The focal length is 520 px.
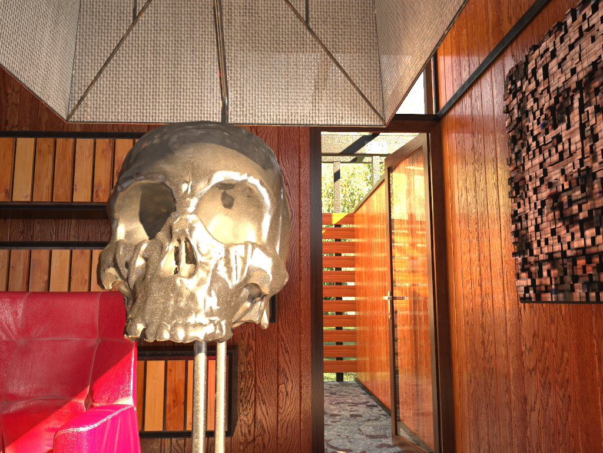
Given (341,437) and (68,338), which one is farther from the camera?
(341,437)

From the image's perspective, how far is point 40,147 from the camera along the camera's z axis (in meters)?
2.52

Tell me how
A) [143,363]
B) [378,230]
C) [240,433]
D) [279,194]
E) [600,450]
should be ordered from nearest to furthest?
[279,194]
[600,450]
[143,363]
[240,433]
[378,230]

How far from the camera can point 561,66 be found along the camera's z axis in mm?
1625

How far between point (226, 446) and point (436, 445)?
1.12 m

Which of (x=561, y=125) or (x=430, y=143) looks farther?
(x=430, y=143)

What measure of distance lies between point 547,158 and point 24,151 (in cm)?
229

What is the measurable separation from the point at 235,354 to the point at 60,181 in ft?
3.88

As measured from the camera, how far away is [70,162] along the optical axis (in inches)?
99.3

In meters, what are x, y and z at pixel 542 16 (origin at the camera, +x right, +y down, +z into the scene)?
(0.85, -0.74, 1.84)

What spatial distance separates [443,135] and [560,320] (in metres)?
1.45

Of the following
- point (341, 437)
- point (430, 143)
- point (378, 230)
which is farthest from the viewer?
point (378, 230)

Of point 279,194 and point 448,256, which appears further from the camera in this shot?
point 448,256

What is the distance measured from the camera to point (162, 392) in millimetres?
2394

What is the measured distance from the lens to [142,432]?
94.2 inches

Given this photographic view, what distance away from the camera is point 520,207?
1891 mm

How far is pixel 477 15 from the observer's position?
2.43 metres

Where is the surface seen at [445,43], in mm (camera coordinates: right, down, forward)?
(798, -1010, 2893)

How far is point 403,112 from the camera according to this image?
300 cm

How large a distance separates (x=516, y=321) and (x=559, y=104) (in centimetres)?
86

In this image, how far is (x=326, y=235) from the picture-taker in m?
6.14

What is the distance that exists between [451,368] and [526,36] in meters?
1.69

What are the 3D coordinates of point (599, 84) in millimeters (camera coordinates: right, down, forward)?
(810, -384, 1417)
